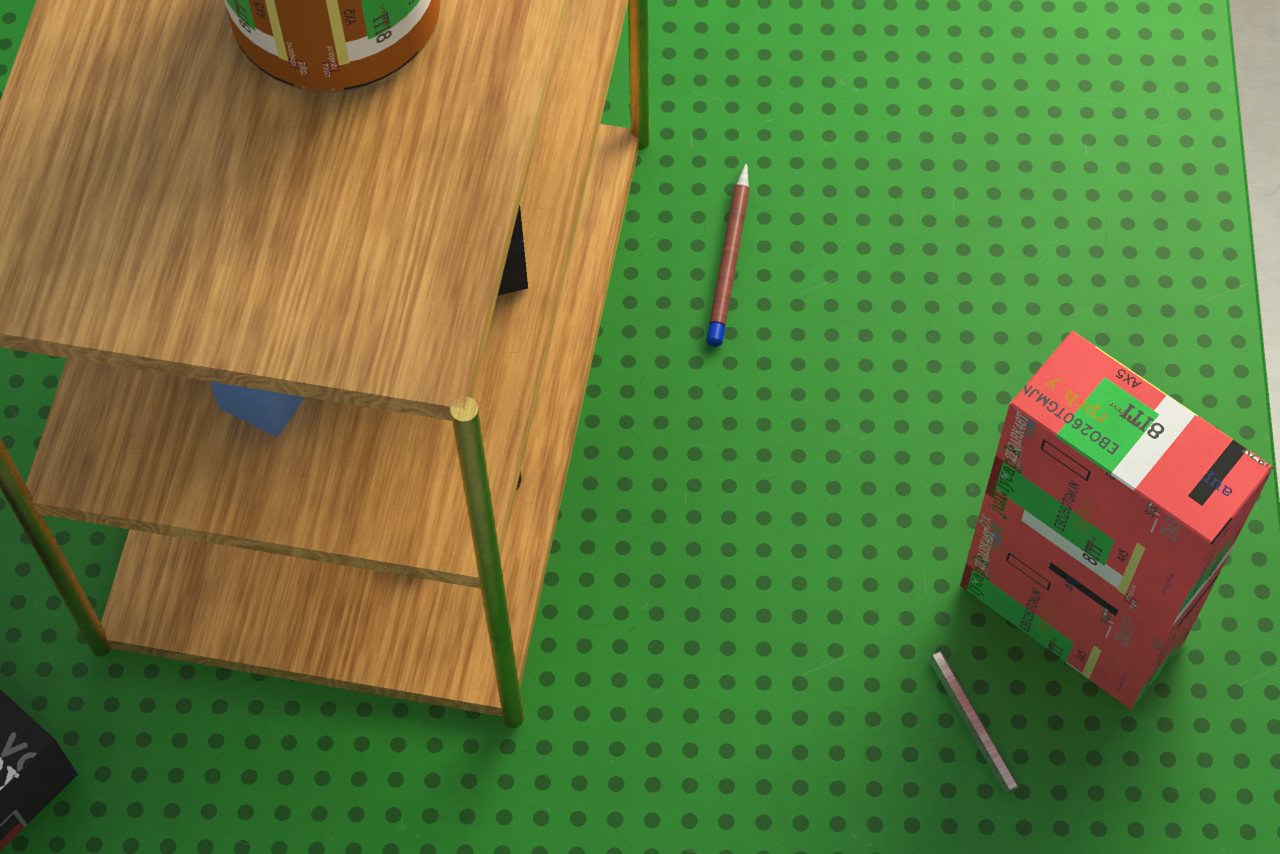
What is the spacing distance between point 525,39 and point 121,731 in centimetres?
37.8

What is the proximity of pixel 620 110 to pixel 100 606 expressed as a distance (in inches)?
13.58

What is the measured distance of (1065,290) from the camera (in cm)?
115.9

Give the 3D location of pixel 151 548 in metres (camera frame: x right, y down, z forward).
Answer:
(-0.215, 0.053, 1.093)

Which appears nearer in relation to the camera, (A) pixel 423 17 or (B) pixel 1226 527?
(A) pixel 423 17

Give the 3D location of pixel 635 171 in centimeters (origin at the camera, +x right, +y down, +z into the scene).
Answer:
(-0.2, -12.2, 119.1)

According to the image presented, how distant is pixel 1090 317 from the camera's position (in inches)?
45.39

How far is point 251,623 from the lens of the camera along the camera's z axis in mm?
1077

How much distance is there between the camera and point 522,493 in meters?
1.104

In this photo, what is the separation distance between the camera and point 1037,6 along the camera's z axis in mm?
1232

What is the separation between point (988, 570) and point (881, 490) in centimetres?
7.5

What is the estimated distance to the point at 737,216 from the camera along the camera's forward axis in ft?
3.838

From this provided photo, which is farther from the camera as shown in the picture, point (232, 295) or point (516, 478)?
point (516, 478)

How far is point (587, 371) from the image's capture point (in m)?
1.134

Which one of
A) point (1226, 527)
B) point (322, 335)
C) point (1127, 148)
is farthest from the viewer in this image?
point (1127, 148)

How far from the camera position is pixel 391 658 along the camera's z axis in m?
1.069

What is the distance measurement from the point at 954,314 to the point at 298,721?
354mm
